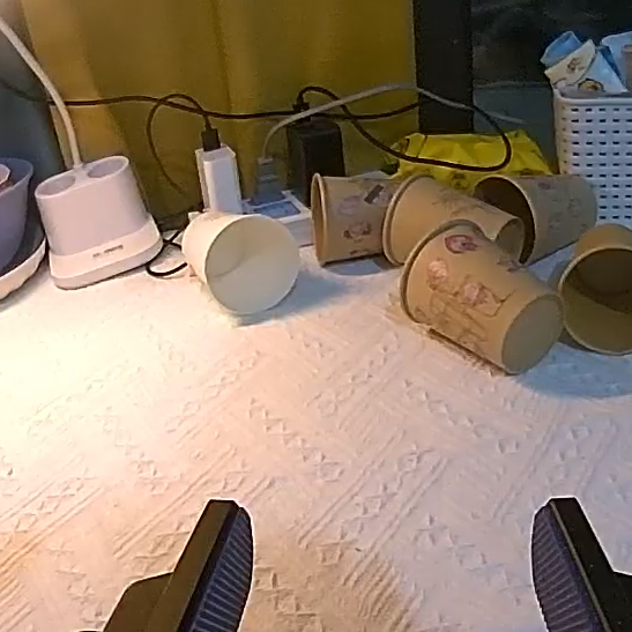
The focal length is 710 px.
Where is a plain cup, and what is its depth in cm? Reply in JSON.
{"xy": [243, 258], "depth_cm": 48.9}
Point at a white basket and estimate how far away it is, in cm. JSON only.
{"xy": [622, 143], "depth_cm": 53.6}
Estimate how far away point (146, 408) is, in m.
0.42
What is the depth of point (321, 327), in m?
0.48
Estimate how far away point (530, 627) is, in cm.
27.0
